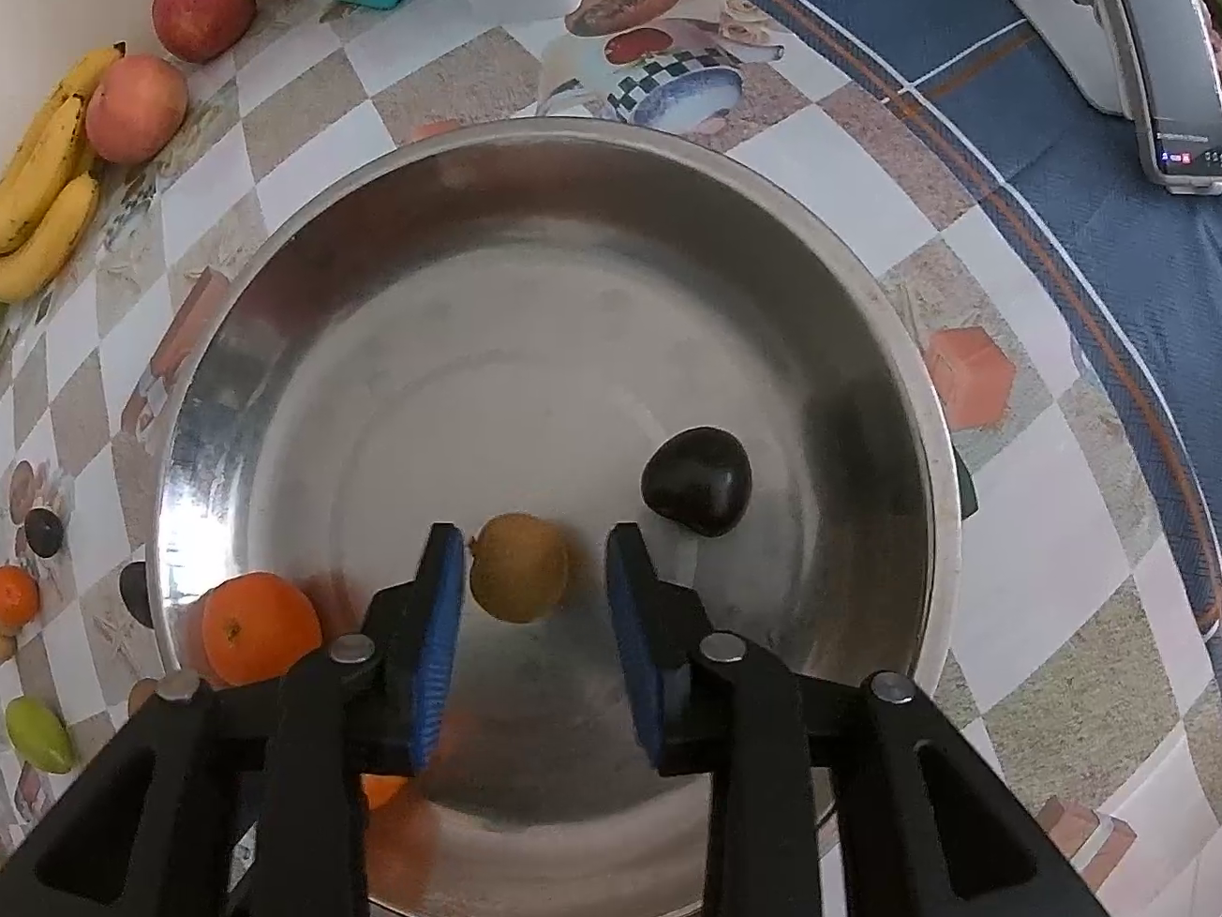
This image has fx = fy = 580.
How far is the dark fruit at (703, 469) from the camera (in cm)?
13.6
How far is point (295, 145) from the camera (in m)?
0.23
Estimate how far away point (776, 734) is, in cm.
5.4
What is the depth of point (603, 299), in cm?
16.6
